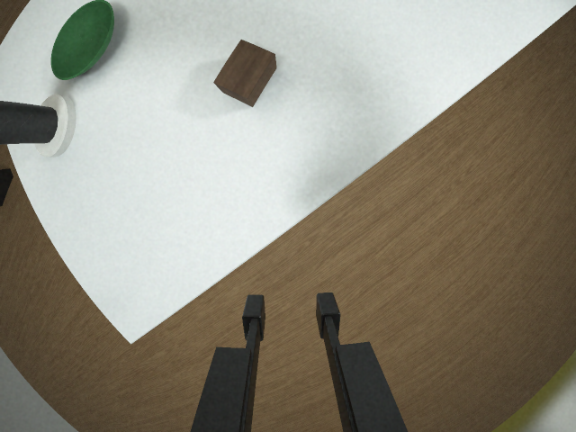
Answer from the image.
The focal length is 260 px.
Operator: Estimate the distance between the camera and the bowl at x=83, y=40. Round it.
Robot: The depth at the bowl at x=83, y=40 is 0.22 metres.
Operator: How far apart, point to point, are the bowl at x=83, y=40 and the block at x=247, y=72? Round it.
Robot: Measured point to point, the bowl at x=83, y=40 and the block at x=247, y=72 are 0.28 metres apart.
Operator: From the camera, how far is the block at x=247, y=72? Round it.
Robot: The distance between the lens and the block at x=247, y=72 is 0.21 metres.
